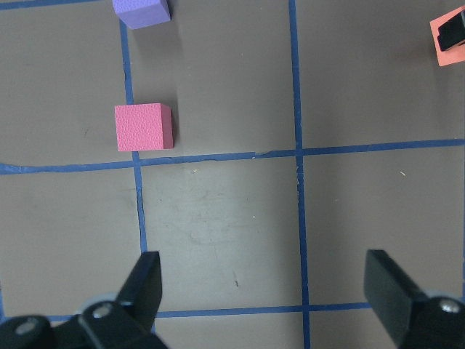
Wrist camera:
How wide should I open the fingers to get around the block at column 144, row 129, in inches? That'd be about 2.9in.
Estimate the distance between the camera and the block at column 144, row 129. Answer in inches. 17.1in or so.
